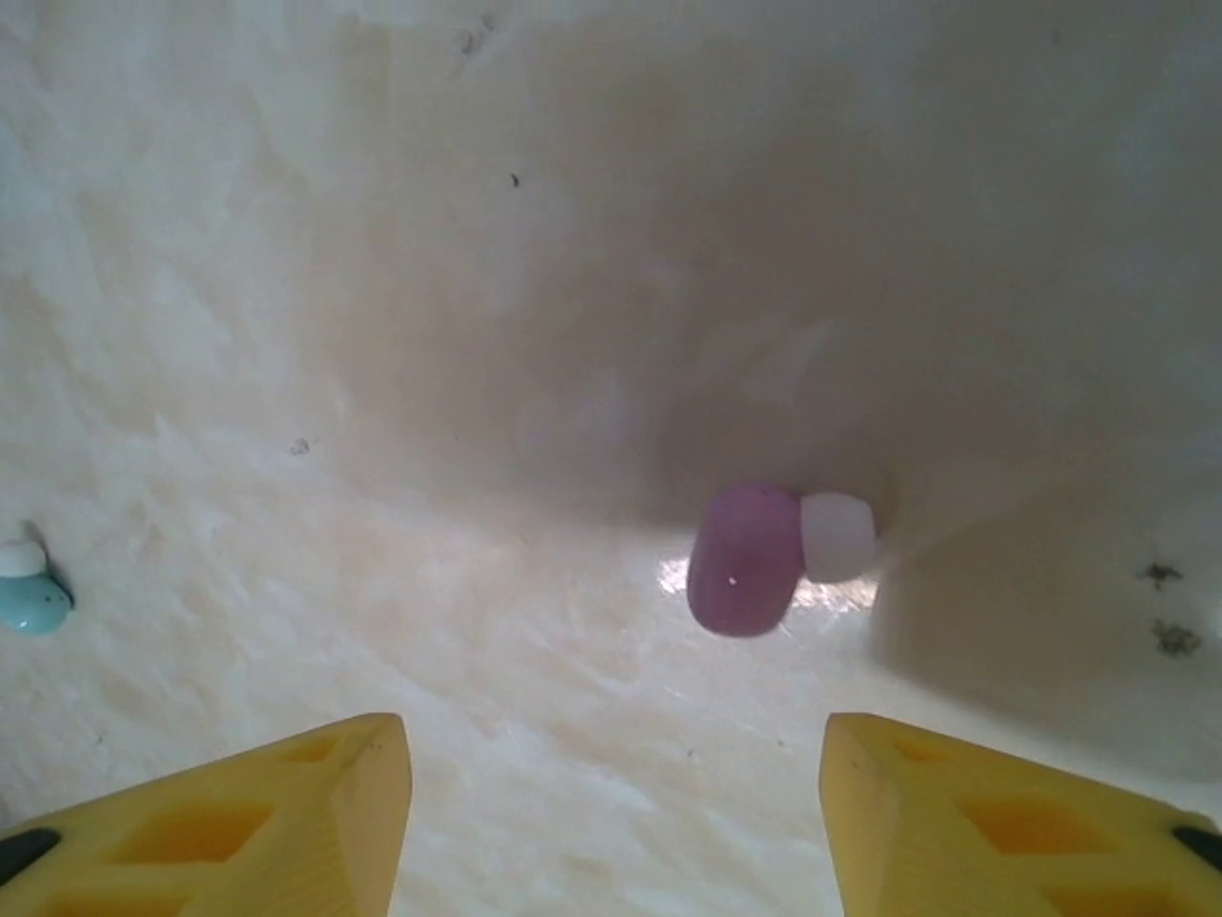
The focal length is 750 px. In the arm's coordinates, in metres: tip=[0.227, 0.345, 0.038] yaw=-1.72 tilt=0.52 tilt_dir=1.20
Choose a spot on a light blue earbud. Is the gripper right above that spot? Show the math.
Light blue earbud: pixel (29, 598)
Where the gripper would land: (705, 639)
Offset right in the picture ≈ -0.192 m
Offset up in the picture ≈ -0.038 m (as if seen from straight overhead; perspective puts the point's pixel above the landing spot)
Picture right, in the arm's axes = (cos(yaw), sin(yaw)) = (cos(-1.72), sin(-1.72)) = (-0.149, -0.989)
Picture up, in the arm's axes = (-sin(yaw), cos(yaw)) = (0.989, -0.149)
Move = offset right × picture right + offset up × picture up = -0.192 × (-0.149, -0.989) + (-0.038) × (0.989, -0.149) = (-0.009, 0.196) m
Goal = tip + move = (0.227, 0.345) + (-0.009, 0.196) = (0.218, 0.541) m
Distance to move = √((-0.009)² + 0.196²) = 0.196 m
Lined up (within 0.02 m)? 0.196 ≥ 0.02, so no
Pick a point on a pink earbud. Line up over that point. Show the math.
Pink earbud: pixel (743, 558)
Where the gripper would land: (705, 639)
Offset right in the picture ≈ 0.009 m
Offset up in the picture ≈ 0.021 m
Picture right, in the arm's axes = (cos(yaw), sin(yaw)) = (cos(-1.72), sin(-1.72)) = (-0.149, -0.989)
Picture up, in the arm's axes = (-sin(yaw), cos(yaw)) = (0.989, -0.149)
Move = offset right × picture right + offset up × picture up = 0.009 × (-0.149, -0.989) + 0.021 × (0.989, -0.149) = (0.019, -0.012) m
Goal = tip + move = (0.227, 0.345) + (0.019, -0.012) = (0.246, 0.333) m
Distance to move = √(0.019² + (-0.012)²) = 0.022 m
Already lined up (within 0.02 m)? 0.022 ≥ 0.02, so no
